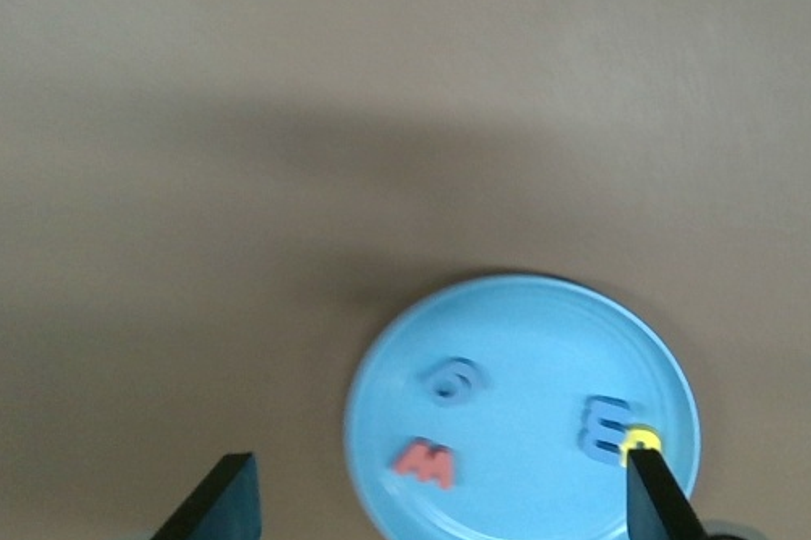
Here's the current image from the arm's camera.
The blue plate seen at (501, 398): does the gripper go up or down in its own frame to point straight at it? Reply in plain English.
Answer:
Move the gripper down.
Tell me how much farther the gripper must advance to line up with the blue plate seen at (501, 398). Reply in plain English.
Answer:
Around 7.8 inches forward.
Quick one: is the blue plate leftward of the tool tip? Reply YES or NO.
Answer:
NO
